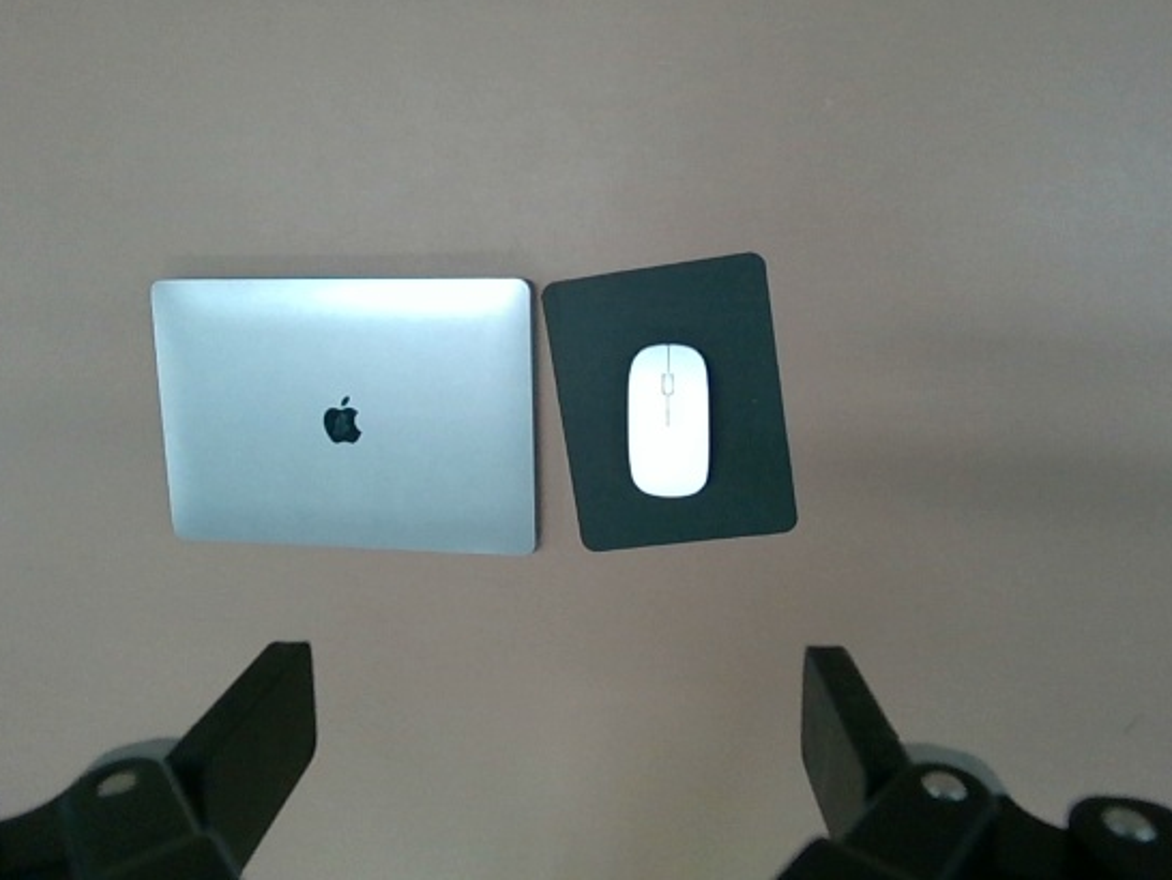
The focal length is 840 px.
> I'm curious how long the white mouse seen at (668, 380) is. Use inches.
4.4 in
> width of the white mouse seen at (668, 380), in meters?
0.057 m
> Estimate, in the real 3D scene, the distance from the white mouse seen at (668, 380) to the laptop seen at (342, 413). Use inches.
10.0 in
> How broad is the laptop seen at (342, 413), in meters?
0.210 m
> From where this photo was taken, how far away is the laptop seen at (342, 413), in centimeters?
64.3 cm
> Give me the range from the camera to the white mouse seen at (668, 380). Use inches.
23.4 in
